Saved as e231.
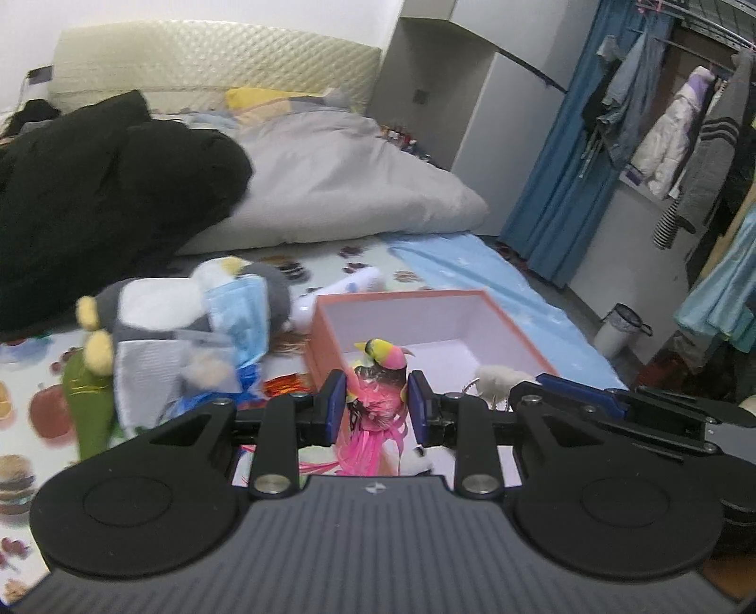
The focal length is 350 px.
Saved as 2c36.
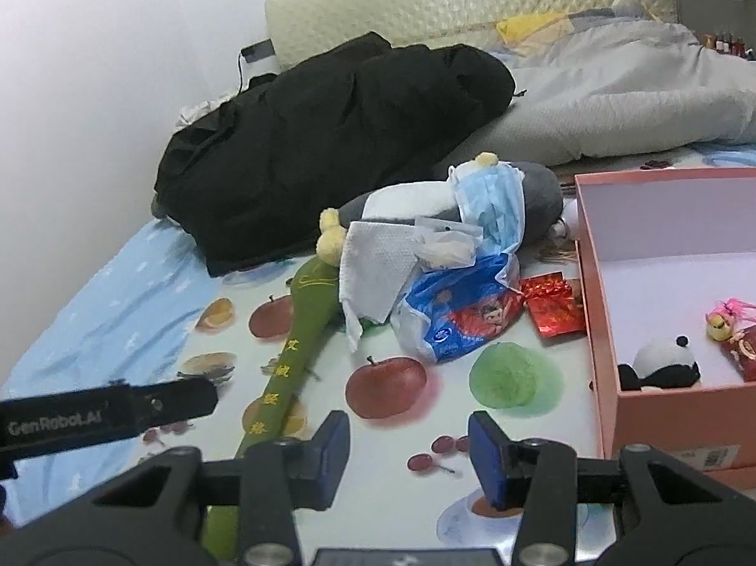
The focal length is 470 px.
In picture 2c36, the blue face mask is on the right.
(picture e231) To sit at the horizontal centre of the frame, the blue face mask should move right.
